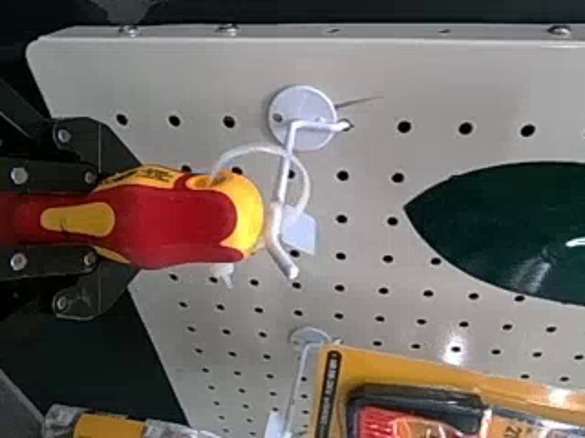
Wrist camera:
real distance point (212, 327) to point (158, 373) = 16.8 cm
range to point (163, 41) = 18.5 cm
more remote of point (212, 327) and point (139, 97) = Point (212, 327)
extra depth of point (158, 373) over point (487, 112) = 25.4 cm
